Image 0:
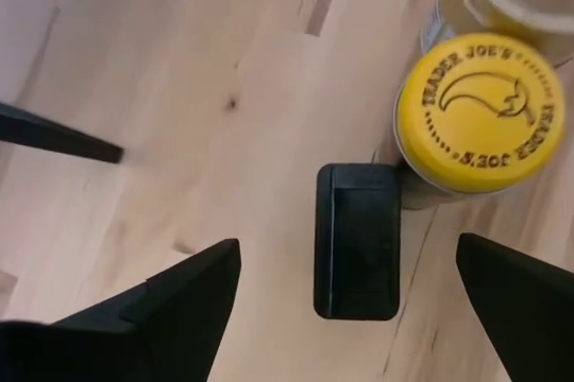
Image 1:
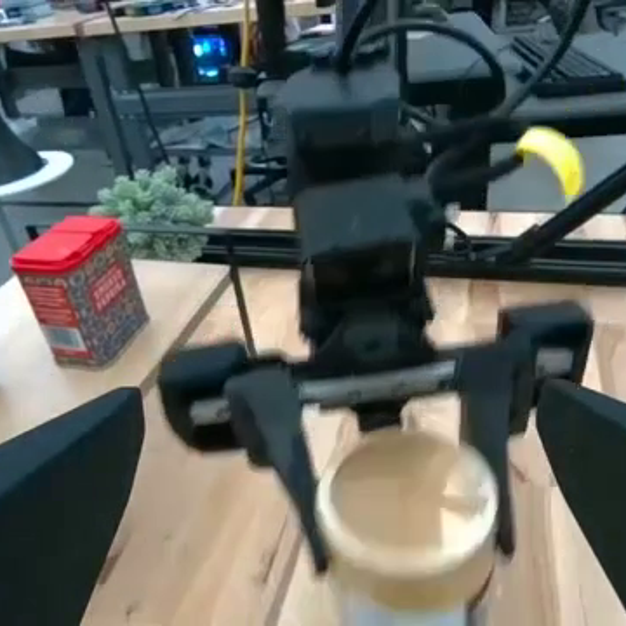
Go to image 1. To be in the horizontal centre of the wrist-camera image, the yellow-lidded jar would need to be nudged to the left.
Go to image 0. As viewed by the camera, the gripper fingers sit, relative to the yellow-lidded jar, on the left.
